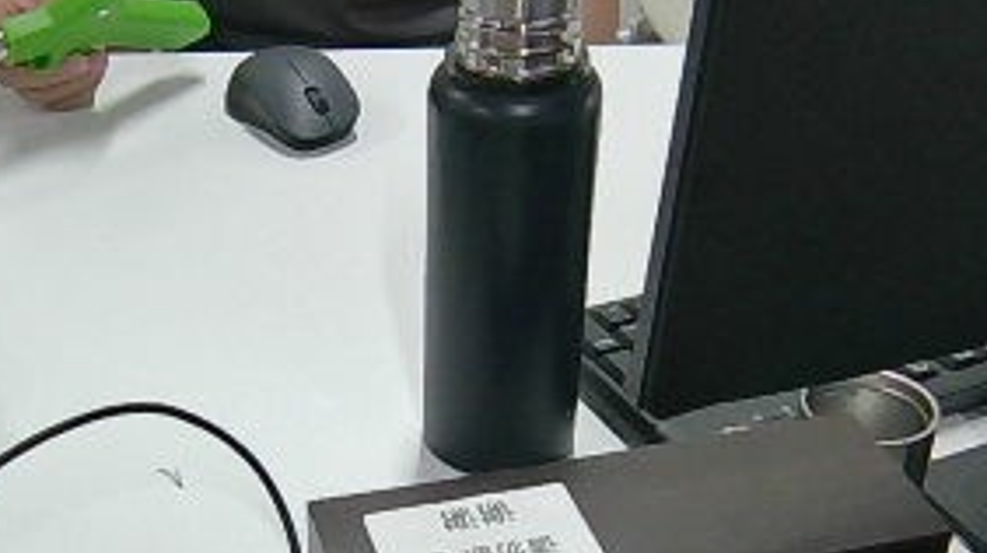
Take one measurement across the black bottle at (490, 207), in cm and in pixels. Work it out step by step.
True size ≈ 6.6 cm
Edges: (430, 206), (591, 209)
Size in pixels = √((591 - 430)² + (209 - 206)²) = 161 px
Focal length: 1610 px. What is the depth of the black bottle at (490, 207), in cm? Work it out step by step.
Depth = focal length · true size / size in pixels = 1610 · 6.6 / 161 = 66.0 cm
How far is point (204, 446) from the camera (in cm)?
75.4
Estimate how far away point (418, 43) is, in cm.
132.8
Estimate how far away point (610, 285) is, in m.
0.87
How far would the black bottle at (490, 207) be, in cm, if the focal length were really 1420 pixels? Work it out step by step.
Depth = focal length · true size / size in pixels = 1420 · 6.6 / 161 = 58.2 cm
